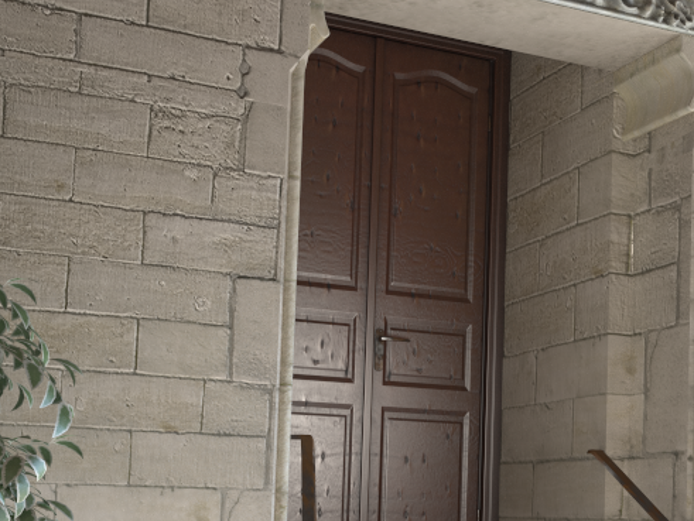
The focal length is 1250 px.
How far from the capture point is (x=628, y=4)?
12.5 ft

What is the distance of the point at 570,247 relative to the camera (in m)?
4.38

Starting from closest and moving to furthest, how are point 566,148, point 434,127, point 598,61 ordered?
point 598,61 < point 566,148 < point 434,127

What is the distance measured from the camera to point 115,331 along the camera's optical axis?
3.14m

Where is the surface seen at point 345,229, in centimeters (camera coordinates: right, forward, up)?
(0, 469, 11)

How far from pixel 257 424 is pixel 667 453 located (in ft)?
4.50

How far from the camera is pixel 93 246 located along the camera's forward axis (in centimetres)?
316

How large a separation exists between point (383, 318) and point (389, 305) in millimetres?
54

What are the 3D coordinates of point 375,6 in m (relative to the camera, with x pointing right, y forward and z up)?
(0.09, 3.84, 0.75)

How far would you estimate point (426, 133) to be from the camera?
486 centimetres

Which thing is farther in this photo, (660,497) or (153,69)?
(660,497)

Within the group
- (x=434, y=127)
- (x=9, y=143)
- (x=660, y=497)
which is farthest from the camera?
(x=434, y=127)

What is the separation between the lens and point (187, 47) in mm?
3326

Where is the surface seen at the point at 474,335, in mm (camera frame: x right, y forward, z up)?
(486, 4787, -284)

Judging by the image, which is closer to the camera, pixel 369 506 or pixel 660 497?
pixel 660 497

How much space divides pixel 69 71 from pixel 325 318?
165 cm

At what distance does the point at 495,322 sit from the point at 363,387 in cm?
59

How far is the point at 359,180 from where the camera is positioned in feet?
15.5

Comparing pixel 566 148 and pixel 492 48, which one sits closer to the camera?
pixel 566 148

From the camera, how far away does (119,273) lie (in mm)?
3169

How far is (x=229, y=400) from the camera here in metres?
3.20

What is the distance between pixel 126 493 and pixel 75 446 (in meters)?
0.61

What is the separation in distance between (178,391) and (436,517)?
1.75 metres
